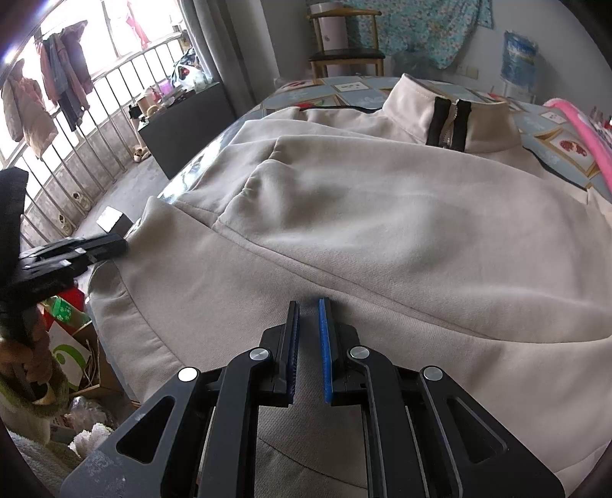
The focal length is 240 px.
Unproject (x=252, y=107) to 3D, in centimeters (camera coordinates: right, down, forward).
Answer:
(-43.4, -104.8, 144.8)

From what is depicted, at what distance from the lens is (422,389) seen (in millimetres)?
61

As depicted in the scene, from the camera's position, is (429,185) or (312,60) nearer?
(429,185)

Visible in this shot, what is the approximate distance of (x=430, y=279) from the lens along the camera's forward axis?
11.9 cm

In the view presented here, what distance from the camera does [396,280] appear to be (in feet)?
0.398

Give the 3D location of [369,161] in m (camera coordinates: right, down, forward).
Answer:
(0.050, -0.077, 0.189)

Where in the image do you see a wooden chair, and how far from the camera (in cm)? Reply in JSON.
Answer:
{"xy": [344, 50], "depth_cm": 104.1}

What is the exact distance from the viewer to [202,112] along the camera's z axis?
3.625 ft

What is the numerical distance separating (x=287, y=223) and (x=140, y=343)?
0.140 m

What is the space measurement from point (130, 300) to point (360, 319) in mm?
179

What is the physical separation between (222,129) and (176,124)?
0.314 metres

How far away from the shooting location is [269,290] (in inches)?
5.33

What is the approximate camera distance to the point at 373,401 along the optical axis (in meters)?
0.057

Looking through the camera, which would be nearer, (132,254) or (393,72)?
(132,254)

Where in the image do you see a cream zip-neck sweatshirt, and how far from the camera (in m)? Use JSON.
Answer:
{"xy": [383, 215], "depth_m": 0.157}

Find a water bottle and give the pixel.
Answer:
(520,54)

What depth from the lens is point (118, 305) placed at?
0.476ft

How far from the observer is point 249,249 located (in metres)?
0.152

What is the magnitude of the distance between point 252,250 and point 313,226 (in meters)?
0.044

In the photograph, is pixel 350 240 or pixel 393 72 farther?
pixel 393 72
